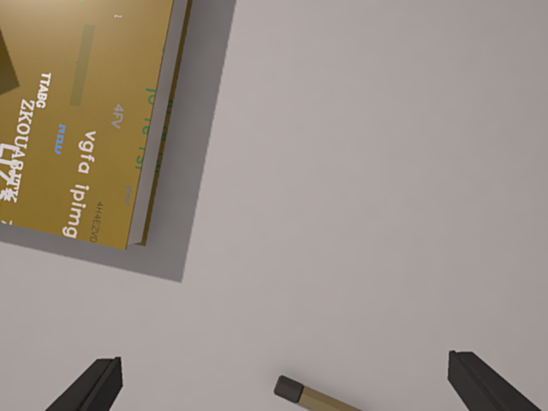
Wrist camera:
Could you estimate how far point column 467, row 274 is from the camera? Its depth is about 199 millimetres.
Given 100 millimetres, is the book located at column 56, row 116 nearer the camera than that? no
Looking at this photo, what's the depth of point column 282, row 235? Its depth is about 211 millimetres.
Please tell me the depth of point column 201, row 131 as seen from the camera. 216 millimetres.
